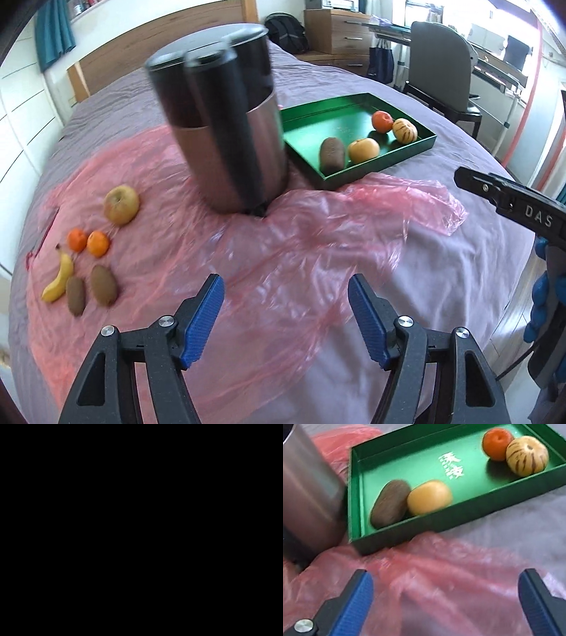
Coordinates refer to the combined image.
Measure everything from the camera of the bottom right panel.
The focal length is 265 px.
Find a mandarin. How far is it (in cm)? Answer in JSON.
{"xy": [497, 444], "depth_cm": 34.0}
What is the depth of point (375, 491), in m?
0.372
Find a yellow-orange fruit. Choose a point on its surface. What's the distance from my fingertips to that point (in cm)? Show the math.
Where the fingertips would meet: at (447, 576), depth ~ 12.9 cm
Yellow-orange fruit: at (430, 497), depth ~ 28.2 cm
Ahead = object depth - fingertip depth = 28.2 - 12.9 = 15.3 cm
Right of the fingertips ~ -1.7 cm
Down from the fingertips ~ -4.3 cm
Total distance = sqrt(ahead**2 + right**2 + down**2) = sqrt(15.3**2 + (-1.7)**2 + (-4.3)**2) = 16.0 cm
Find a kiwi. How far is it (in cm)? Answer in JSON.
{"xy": [391, 504], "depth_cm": 30.2}
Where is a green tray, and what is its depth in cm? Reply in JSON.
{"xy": [364, 491], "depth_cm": 38.0}
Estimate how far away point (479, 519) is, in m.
0.292
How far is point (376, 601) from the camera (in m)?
0.232
